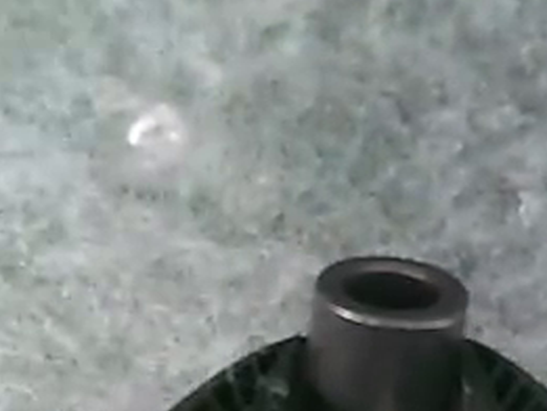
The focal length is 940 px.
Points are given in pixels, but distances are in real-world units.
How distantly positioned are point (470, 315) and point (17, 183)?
63 mm

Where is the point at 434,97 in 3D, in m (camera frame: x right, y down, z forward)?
(0.020, -0.014, 0.120)

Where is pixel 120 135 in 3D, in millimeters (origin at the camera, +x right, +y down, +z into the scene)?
(-20, -9, 129)

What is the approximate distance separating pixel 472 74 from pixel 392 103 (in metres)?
0.011

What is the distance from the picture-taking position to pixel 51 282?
137mm

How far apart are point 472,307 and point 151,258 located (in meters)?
0.044

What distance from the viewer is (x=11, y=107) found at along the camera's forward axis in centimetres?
13.1

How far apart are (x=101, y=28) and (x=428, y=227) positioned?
0.049 metres

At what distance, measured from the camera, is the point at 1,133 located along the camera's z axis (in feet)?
0.434

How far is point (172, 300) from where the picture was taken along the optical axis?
0.135 meters

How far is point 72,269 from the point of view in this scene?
13.6 cm

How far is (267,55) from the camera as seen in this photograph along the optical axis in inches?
4.81

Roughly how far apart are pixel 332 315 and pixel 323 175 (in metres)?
0.024

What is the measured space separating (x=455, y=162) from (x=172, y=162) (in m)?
0.037

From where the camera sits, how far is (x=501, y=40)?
0.116 meters

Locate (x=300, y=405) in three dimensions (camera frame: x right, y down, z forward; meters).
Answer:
(0.003, 0.025, 0.117)

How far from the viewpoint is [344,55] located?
120 millimetres

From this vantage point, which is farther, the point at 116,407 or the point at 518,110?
the point at 116,407

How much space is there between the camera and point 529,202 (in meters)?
0.122
